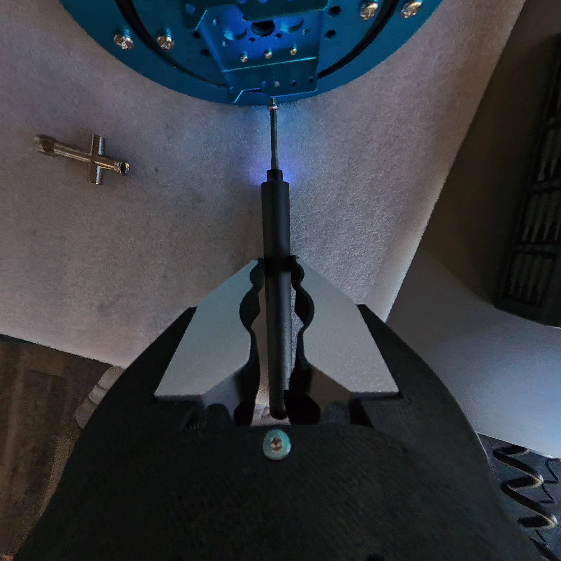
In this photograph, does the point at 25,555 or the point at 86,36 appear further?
the point at 86,36

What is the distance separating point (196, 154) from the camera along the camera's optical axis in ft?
0.465

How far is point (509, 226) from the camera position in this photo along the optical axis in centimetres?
15.8

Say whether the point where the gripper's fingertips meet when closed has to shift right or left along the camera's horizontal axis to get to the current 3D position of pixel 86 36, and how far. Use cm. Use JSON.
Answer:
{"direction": "left", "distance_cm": 10.5}

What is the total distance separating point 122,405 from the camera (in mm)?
61

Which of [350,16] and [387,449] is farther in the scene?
[350,16]

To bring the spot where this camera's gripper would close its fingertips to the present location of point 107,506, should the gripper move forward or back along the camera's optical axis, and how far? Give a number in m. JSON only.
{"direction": "back", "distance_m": 0.111}

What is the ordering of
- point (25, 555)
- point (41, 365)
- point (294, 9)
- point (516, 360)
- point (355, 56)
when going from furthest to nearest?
point (41, 365) → point (516, 360) → point (355, 56) → point (294, 9) → point (25, 555)

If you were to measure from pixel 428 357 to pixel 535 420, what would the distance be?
0.108 m

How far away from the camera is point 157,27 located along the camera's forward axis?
79mm

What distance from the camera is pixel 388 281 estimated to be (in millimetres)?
160

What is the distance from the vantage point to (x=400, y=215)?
0.153m

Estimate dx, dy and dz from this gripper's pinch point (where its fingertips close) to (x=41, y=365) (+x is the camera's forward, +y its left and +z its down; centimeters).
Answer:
(75.8, 92.4, 34.1)

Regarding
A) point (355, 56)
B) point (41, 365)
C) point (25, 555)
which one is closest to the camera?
point (25, 555)

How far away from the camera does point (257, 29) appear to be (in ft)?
0.280

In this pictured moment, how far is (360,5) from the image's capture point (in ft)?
0.259

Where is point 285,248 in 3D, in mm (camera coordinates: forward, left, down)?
(141, -3, -19)

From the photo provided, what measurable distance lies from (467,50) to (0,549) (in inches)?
85.11

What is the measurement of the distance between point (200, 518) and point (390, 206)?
0.165 m

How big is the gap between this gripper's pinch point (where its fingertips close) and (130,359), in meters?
0.126

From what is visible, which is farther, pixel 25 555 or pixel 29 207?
pixel 29 207

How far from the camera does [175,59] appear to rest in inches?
3.69

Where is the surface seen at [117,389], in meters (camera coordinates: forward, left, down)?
(0.065, 0.045, 0.030)

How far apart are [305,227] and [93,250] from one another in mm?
137

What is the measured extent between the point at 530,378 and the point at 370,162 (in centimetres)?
20.5

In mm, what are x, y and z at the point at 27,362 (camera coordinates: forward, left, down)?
(907, 974, 315)

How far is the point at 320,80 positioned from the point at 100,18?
0.290 ft
